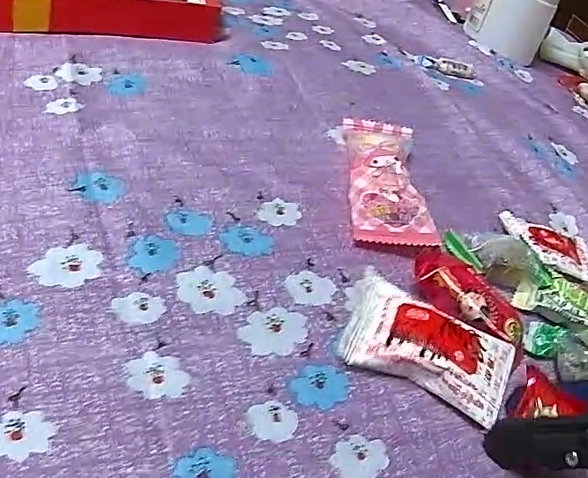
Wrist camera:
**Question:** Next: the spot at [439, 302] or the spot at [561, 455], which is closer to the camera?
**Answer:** The spot at [561, 455].

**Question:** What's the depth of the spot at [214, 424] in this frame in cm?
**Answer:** 16.5 centimeters.

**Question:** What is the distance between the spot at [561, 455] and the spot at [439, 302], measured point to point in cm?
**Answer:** 8.5 centimeters.

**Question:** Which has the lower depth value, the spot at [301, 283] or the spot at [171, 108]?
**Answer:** The spot at [301, 283].

